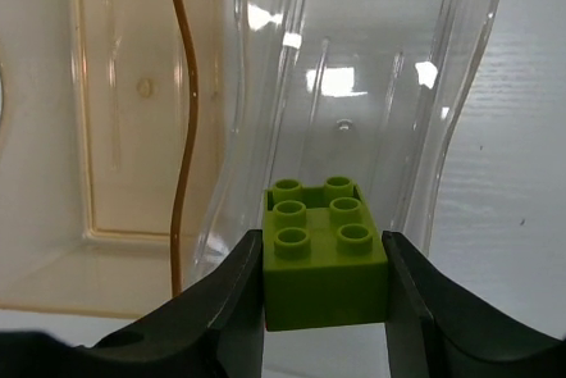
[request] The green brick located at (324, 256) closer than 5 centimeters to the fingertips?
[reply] Yep.
